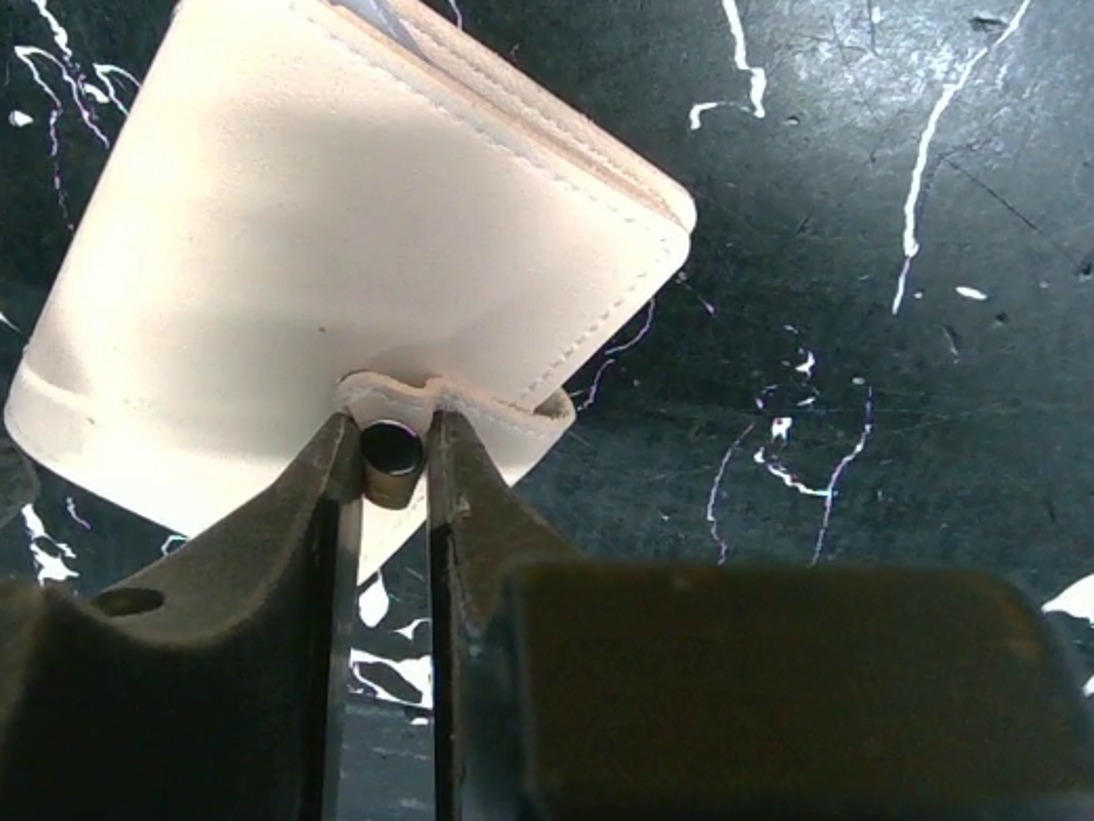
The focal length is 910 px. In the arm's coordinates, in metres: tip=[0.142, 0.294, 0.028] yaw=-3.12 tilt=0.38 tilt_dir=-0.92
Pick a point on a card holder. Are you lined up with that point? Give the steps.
Card holder: pixel (374, 238)
Spot straight below the gripper: (392, 434)
Gap right in the image ≈ -0.003 m
Gap up in the image ≈ 0.032 m
Image right, in the arm's axes = (cos(yaw), sin(yaw)) = (cos(-3.12), sin(-3.12)) = (-1.000, -0.022)
Image up, in the arm's axes = (-sin(yaw), cos(yaw)) = (0.022, -1.000)
Move = gap right · image right + gap up · image up = -0.003 · (-1.000, -0.022) + 0.032 · (0.022, -1.000) = (0.004, -0.032) m
Goal = tip + move = (0.142, 0.294) + (0.004, -0.032) = (0.146, 0.262) m
Length of the move = √(0.004² + (-0.032)²) = 0.032 m
Lined up (within 0.02 m)? 0.032 ≥ 0.02, so no
